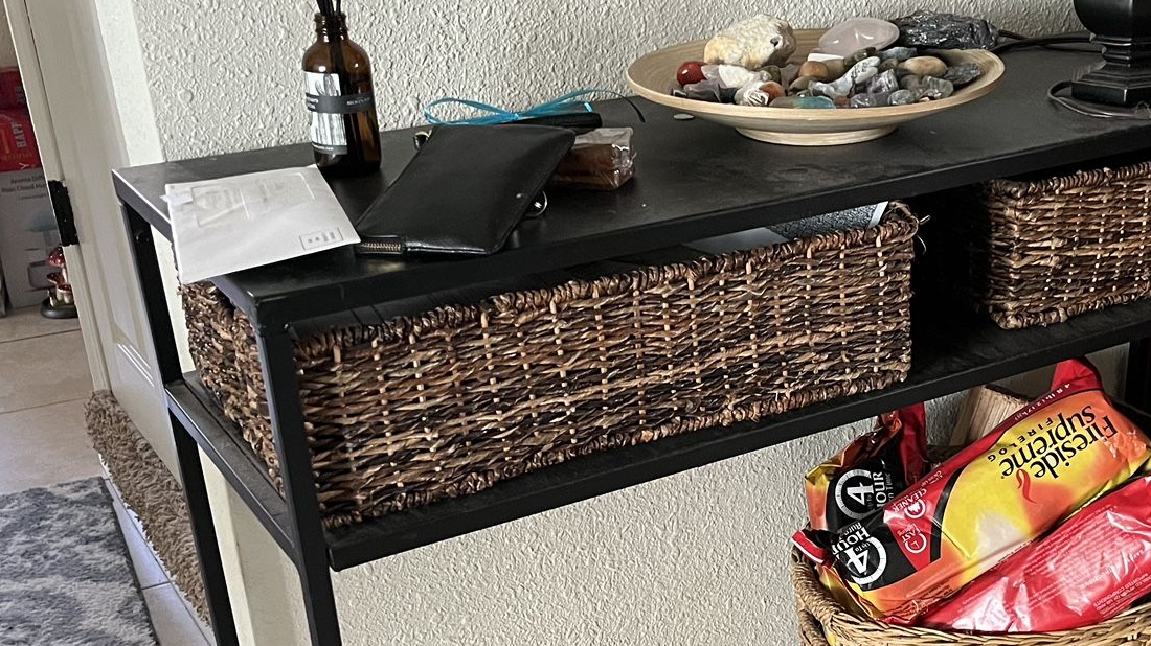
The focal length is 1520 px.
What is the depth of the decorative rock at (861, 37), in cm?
146.2
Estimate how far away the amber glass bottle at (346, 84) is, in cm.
123.3
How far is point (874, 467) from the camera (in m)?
1.656
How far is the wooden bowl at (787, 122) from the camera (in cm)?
131.8
